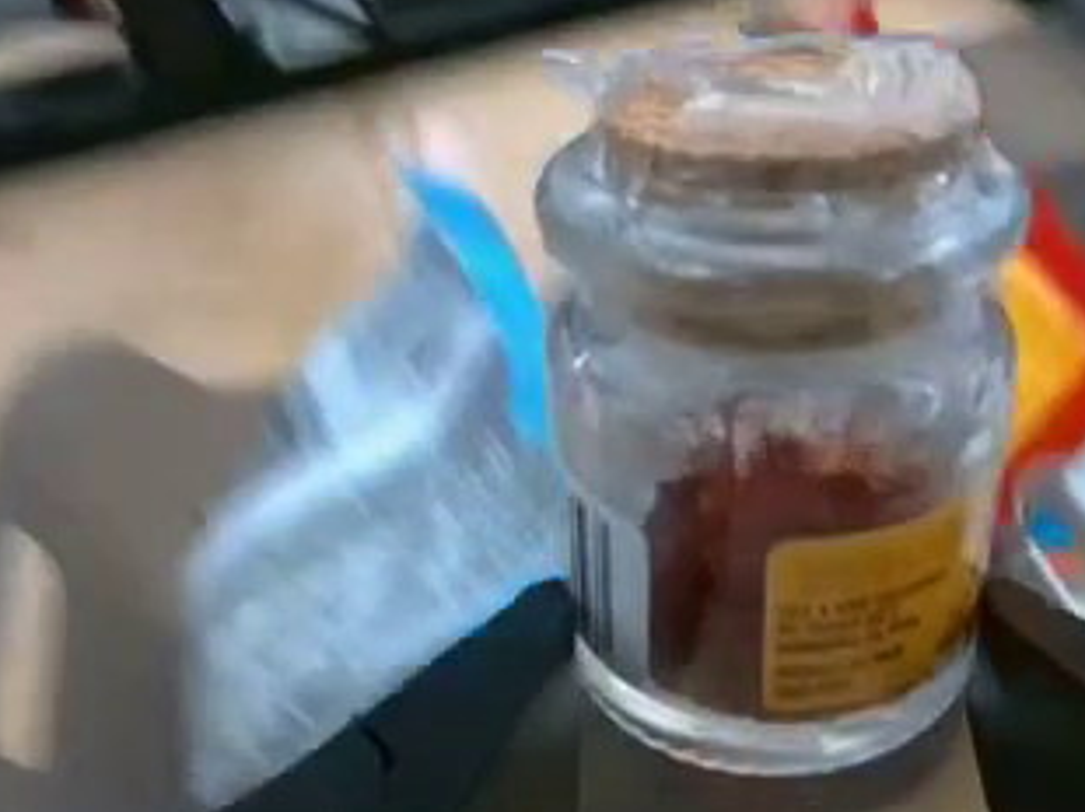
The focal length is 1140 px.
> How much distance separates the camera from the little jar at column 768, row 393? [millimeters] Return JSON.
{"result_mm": 75}
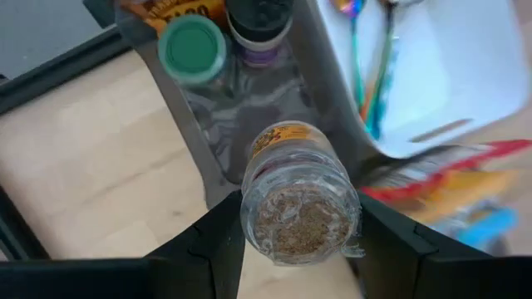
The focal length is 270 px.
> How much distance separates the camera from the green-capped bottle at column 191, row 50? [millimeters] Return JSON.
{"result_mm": 177}
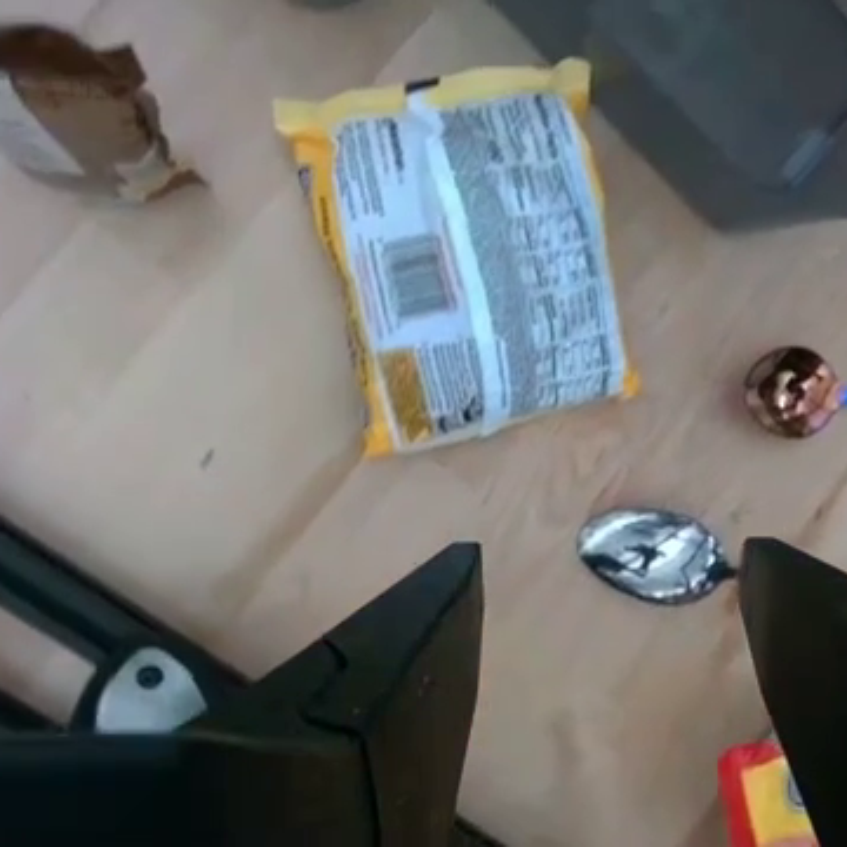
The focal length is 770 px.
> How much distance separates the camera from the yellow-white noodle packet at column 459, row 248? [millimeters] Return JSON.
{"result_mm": 286}
